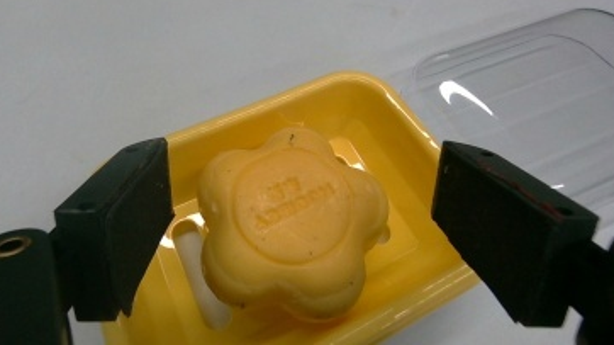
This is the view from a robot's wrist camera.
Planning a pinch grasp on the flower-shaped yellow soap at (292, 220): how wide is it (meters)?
About 0.06 m across.
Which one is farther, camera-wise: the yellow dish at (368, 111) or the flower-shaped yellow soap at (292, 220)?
My answer is the yellow dish.
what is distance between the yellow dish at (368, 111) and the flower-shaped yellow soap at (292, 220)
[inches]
Somewhere around 3 in.
